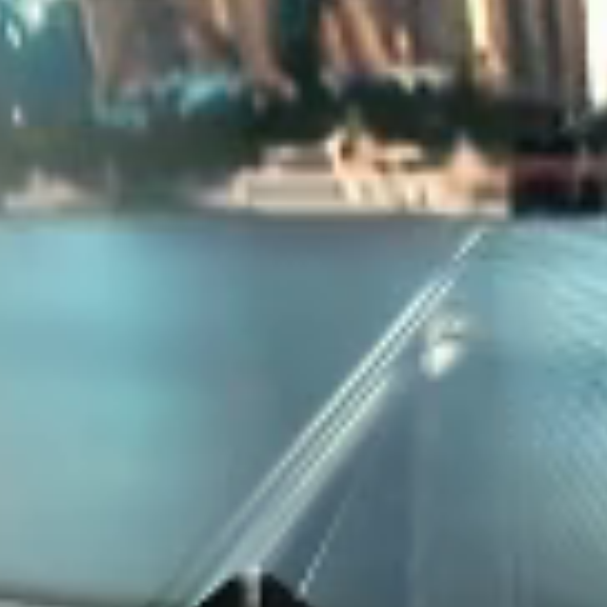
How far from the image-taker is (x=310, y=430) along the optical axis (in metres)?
0.392

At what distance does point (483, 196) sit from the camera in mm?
346

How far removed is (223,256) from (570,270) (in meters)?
0.086

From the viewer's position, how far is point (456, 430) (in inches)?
14.75

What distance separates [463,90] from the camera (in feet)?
1.105

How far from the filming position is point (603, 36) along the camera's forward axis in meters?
0.320

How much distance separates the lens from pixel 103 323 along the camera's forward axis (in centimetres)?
40.3

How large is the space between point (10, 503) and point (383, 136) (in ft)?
0.560

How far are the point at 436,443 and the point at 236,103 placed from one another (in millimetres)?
96

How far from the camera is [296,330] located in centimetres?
38.0

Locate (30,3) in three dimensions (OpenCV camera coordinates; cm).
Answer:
(-6.6, -7.2, 37.0)

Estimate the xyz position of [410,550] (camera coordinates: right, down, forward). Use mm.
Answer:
(28, 64, 395)

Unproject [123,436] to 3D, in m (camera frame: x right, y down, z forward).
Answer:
(-0.049, 0.037, 0.417)

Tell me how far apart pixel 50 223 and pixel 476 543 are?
0.450ft

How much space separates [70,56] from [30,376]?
0.314ft

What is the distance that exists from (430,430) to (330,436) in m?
0.028

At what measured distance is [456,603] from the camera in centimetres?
39.6

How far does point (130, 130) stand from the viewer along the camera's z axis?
37.4 centimetres
